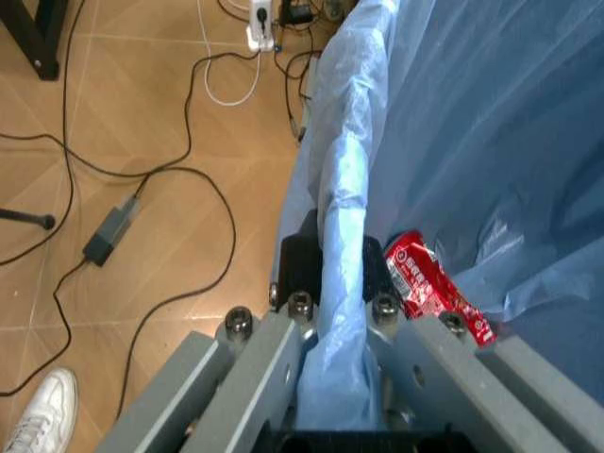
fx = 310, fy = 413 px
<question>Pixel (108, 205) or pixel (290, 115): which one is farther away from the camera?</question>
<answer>pixel (290, 115)</answer>
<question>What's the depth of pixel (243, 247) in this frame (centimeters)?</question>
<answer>94.4</answer>
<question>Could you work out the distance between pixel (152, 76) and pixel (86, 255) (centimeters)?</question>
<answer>52.2</answer>
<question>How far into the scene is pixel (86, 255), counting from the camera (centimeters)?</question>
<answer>84.0</answer>
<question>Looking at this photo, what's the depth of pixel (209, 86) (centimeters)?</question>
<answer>110.5</answer>
